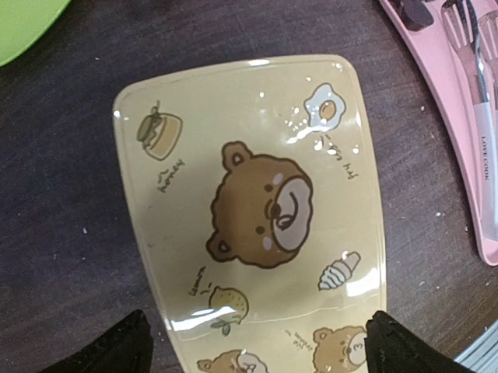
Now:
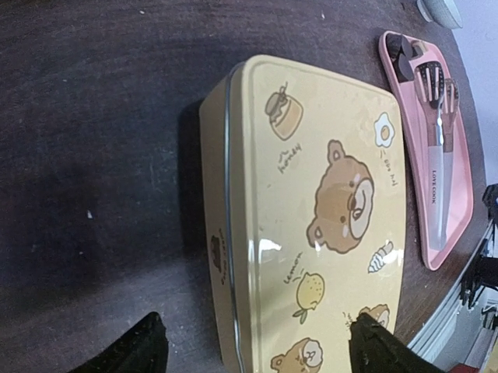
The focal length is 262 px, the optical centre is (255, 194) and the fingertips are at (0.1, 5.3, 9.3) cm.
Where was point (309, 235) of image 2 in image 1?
[211, 249]
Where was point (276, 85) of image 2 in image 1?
[147, 109]
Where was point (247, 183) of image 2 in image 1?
[129, 207]
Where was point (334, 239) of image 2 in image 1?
[251, 253]
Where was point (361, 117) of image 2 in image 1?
[278, 102]
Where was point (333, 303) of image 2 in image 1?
[267, 320]
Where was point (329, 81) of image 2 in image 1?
[217, 77]
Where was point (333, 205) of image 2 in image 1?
[241, 216]
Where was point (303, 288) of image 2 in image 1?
[217, 302]
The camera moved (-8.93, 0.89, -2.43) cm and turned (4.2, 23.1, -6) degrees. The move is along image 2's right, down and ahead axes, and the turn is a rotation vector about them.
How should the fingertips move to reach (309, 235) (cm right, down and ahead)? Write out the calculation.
Match in image 1: (211, 249)
Lens distortion: small
With the camera's turn undone = (211, 249) rotated by (-4.2, -23.1, 6) degrees = (77, 269)
Disparity in x = 77 − 309 = -232 px
Pixels from centre = 77 − 255 = -178 px
Depth = (focal length × move right − pixels from centre × move ahead) ÷ disparity = (262 × (-8.93) − (-178) × (-2.43)) ÷ (-232) = (-2339.66 − 432.54) ÷ (-232) = -2772.2 ÷ (-232) = 11.9 cm
Right of the camera = (x − centre x) × depth ÷ focal length = (309 − 255) × 11.9 ÷ 262 = 2.5 cm
Down from the camera = (y − centre y) × depth ÷ focal length = (235 − 194) × 11.9 ÷ 262 = 1.9 cm
From the fingertips = (right, down, depth) − fingertips = (2.5, 1.9, 11.9) − (0.1, 5.3, 9.3) = (2.4, -3.4, 2.6) cm
Between the fingers? no
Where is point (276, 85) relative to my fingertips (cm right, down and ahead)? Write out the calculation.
Match in image 1: (147, 109)
Lens distortion: large, but it mostly cancels out here
With the camera's turn undone = (147, 109) rotated by (-4.2, -23.1, 6) degrees = (8, 88)
Disparity in x = 8 − 276 = -268 px
Pixels from centre = 8 − 255 = -247 px
Depth = (focal length × move right − pixels from centre × move ahead) ÷ disparity = (262 × (-8.93) − (-247) × (-2.43)) ÷ (-268) = (-2339.66 − 600.21) ÷ (-268) = -2939.87 ÷ (-268) = 11.0 cm
Right of the camera ≈ 0.9 cm
Down from the camera ≈ -4.8 cm
From the fingertips = (right, down, depth) − fingertips = (0.9, -4.8, 11.0) − (0.1, 5.3, 9.3) = (0.8, -10.1, 1.7) cm
Between the fingers? no
